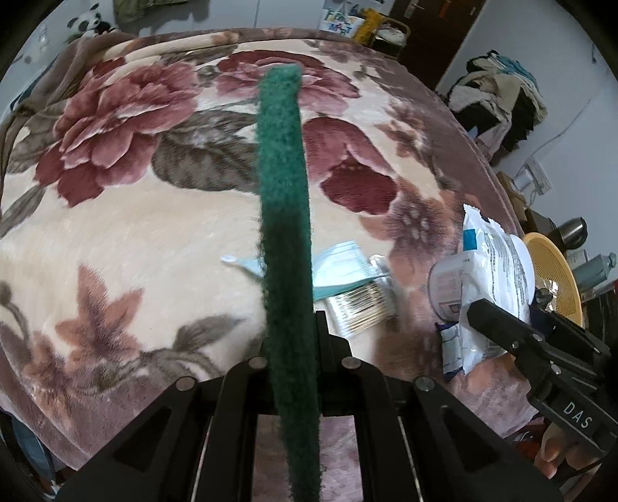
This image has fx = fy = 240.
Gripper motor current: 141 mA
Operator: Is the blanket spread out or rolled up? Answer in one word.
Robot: Spread
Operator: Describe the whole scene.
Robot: A black gripper holds a long strip of fuzzy dark green material upright above a surface covered by a floral blanket. A light blue face mask and some plastic-wrapped items lie on the blanket. Around it are a pile of clothes, a round yellow basket and a dark door in the background.
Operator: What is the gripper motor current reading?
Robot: The gripper motor current is 141 mA.
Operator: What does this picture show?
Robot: It shows a black gripper holding a dark green fuzzy strip over a floral blanket with a few small items on it.
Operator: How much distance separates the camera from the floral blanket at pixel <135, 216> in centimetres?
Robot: About 27.8 cm from the camera.
